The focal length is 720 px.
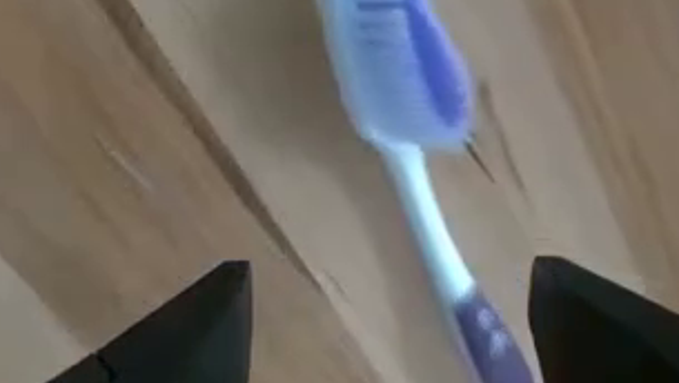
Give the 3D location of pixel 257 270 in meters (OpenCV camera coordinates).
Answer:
(-0.015, 0.014, 0.131)

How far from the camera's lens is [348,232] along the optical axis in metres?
0.130

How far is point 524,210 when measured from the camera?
0.133m

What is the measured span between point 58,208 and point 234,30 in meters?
0.043

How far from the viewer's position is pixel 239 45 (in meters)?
0.114

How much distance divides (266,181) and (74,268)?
3.7cm

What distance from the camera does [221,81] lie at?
4.57 inches

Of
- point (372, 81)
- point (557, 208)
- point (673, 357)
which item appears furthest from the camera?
point (557, 208)

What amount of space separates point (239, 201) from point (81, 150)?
0.091ft

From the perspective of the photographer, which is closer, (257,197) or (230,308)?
(230,308)

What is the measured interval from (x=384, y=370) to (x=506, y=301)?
28 mm

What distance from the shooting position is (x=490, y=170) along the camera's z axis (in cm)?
12.9

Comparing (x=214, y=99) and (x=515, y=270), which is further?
(x=515, y=270)

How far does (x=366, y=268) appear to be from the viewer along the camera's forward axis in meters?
0.134

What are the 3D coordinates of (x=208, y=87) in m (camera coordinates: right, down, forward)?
(-0.021, -0.017, 0.116)

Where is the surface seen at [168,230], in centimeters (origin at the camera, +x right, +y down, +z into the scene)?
(-3.0, 0.7, 12.6)

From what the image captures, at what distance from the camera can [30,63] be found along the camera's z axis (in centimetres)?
11.1

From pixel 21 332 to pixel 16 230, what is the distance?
0.021 meters

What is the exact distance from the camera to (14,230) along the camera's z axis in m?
0.122

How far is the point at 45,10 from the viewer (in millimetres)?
108

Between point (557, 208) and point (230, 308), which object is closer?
point (230, 308)

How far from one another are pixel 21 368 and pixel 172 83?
0.205ft

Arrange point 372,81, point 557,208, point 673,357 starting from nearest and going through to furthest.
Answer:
point 673,357 < point 372,81 < point 557,208
